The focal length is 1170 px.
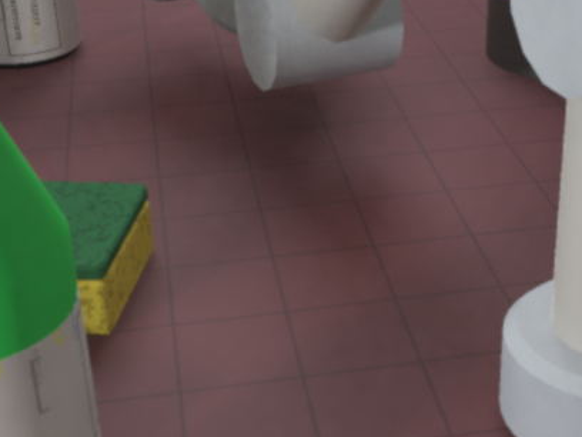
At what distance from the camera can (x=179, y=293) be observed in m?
0.449

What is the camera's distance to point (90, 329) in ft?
1.389

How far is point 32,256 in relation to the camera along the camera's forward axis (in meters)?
0.248

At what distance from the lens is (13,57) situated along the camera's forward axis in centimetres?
65.8
